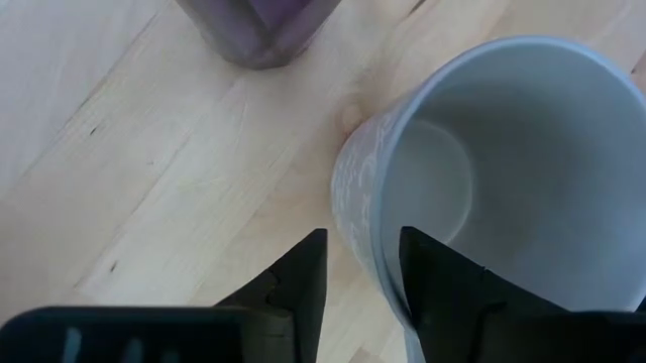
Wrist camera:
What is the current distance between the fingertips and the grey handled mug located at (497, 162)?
10.3 cm
